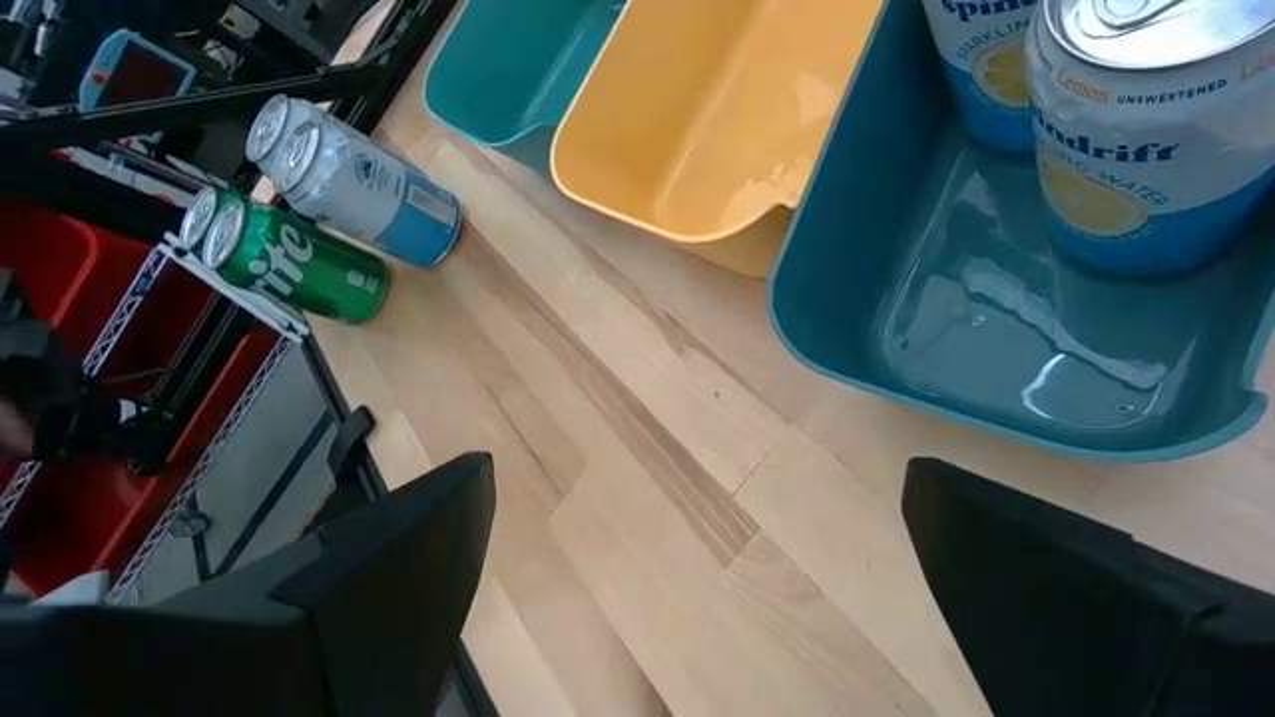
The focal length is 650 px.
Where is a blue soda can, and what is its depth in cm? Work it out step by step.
Position in the image: (343, 180)
Opposite edges: (348, 234), (389, 154)
Span in the image = √((389 - 348)² + (234 - 154)²) = 90 px
True span ≈ 6.3 cm
Depth = focal length · true span / span in the image = 650 · 6.3 / 90 = 45.5 cm
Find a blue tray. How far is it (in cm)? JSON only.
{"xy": [931, 305], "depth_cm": 28.1}
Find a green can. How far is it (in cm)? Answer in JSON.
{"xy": [271, 251], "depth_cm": 45.8}
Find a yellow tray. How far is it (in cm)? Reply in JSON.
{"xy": [692, 130], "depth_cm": 38.6}
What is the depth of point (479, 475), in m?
0.097
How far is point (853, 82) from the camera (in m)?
0.243
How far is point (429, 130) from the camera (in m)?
0.577
